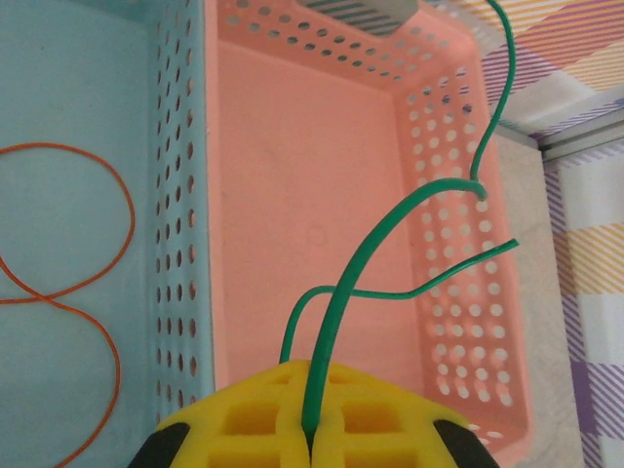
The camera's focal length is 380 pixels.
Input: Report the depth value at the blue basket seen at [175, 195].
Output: 175 mm.
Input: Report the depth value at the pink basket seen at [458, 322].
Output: 287 mm.
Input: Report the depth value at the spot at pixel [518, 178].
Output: 449 mm.
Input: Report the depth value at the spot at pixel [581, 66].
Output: 375 mm.
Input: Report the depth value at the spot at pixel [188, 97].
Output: 166 mm.
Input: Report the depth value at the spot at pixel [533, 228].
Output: 450 mm.
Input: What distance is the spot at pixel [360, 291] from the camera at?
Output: 284 mm.
